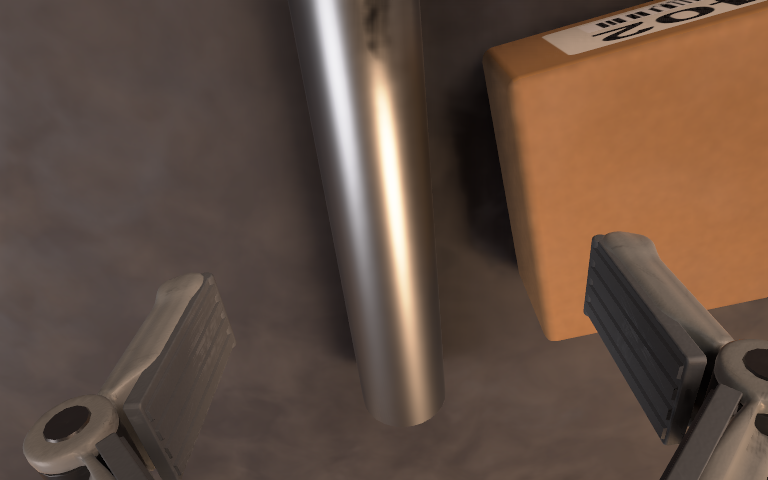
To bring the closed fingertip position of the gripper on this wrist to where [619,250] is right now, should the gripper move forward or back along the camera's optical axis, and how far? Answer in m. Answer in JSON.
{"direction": "back", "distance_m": 0.018}

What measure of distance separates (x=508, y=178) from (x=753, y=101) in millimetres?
94

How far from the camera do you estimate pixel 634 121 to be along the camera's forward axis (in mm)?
185

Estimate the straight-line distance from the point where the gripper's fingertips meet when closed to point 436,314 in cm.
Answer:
13.1

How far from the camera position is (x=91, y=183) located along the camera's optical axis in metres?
0.261

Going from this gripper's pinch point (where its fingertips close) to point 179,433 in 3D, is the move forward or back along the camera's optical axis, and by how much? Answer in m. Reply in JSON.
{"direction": "back", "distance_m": 0.029}

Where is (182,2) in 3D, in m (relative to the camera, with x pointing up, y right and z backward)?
(0.102, -0.086, -0.217)

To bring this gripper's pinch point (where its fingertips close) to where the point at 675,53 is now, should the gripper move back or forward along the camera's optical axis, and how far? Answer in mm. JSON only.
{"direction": "forward", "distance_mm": 37}

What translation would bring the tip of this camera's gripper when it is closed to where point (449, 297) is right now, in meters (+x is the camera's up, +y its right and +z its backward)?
(-0.021, 0.034, -0.166)

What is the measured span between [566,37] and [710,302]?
13.5 centimetres

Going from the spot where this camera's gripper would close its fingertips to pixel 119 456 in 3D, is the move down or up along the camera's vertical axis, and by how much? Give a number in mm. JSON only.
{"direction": "down", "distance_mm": 23}

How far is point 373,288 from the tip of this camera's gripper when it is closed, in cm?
10.2

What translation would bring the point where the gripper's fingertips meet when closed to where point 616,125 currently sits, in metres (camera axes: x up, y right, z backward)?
(0.055, 0.080, -0.050)

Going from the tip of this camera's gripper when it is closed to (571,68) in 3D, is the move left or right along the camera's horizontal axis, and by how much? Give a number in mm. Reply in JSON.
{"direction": "right", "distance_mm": 60}

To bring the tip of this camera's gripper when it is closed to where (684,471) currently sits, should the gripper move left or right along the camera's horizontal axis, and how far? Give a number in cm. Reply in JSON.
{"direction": "right", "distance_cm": 3.8}

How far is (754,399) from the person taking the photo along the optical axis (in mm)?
81

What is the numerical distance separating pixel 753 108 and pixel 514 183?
8.8 cm

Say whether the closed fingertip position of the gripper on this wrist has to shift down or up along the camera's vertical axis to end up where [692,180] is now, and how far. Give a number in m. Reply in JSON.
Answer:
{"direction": "up", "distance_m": 0.036}

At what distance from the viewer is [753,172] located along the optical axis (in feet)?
0.642

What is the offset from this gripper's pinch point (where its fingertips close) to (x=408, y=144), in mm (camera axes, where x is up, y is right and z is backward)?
(52, 5, -69)
